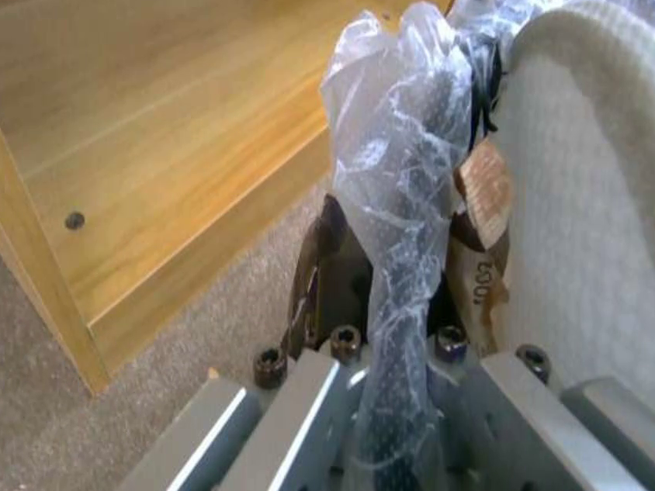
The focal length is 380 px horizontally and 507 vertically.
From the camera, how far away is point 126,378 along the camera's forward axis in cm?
36.2

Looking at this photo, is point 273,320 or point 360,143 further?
point 273,320

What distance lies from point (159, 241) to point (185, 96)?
144 mm

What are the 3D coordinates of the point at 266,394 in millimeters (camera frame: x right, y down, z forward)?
(-15, 27, 92)

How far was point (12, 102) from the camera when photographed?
351mm

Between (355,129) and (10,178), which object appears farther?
(10,178)

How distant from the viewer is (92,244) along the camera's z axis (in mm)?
314

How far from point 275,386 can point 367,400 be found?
2.5cm

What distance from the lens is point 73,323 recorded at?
0.903ft

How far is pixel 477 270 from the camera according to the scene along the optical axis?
0.129 m

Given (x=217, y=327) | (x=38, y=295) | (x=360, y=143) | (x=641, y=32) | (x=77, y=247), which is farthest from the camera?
(x=217, y=327)

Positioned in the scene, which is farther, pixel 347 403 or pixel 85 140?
pixel 85 140

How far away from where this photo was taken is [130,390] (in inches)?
14.13

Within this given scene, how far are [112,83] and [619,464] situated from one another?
454mm

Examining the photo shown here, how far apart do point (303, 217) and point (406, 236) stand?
1.300 ft

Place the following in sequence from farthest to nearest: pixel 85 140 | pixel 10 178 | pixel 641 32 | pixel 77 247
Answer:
pixel 85 140, pixel 77 247, pixel 10 178, pixel 641 32

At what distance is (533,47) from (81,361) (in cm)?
34.5

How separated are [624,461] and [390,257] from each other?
0.062 meters

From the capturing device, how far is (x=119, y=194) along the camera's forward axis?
0.341 metres

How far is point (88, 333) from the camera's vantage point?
0.971 feet

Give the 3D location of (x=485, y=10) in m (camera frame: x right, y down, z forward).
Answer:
(0.054, -0.060, 0.127)

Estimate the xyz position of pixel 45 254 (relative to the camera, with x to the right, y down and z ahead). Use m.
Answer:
(-0.165, 0.004, 0.225)

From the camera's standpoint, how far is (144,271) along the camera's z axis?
0.317m
